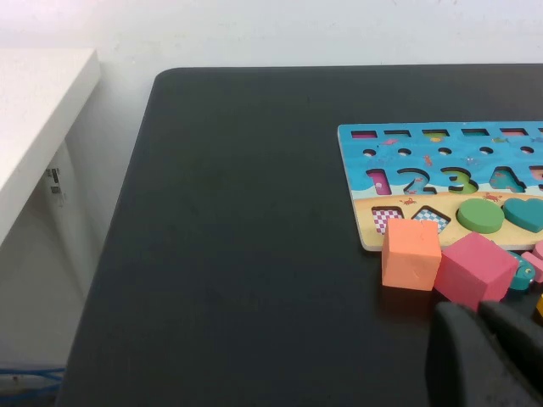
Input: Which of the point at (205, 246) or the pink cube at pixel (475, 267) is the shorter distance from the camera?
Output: the pink cube at pixel (475, 267)
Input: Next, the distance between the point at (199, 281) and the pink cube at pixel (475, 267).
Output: 15.6 cm
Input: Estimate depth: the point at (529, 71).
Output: 53.6 cm
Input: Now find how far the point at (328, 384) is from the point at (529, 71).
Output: 43.2 cm
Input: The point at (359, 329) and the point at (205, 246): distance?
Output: 11.0 cm
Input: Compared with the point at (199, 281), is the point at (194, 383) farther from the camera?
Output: no
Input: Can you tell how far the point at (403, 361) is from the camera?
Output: 26.8 cm
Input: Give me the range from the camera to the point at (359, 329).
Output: 28.3 cm
